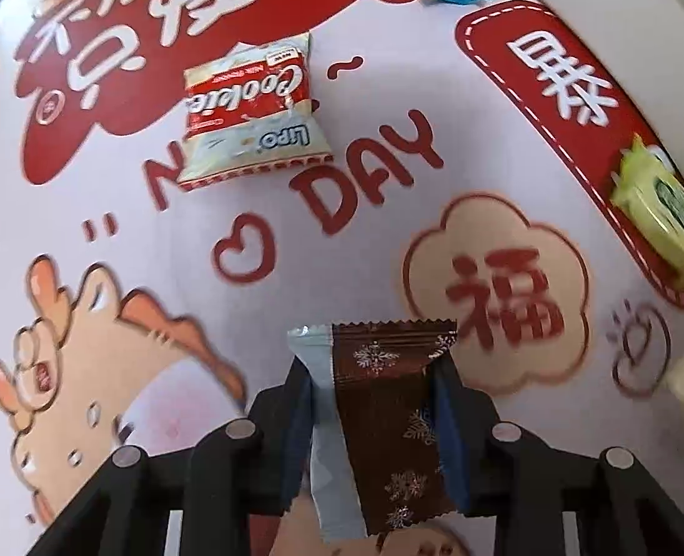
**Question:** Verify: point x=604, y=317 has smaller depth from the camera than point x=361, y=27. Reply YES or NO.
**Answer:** YES

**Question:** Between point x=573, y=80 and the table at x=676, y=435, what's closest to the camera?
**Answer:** Of the two, point x=573, y=80 and the table at x=676, y=435, the one nearest the camera is the table at x=676, y=435.

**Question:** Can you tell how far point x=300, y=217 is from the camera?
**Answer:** The distance between the lens and point x=300, y=217 is 0.161 metres.

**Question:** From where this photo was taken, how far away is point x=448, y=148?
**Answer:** In this image, the depth of point x=448, y=148 is roughly 0.163 metres.

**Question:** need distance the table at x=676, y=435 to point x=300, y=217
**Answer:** The vector from the table at x=676, y=435 to point x=300, y=217 has a length of 0.222 metres.

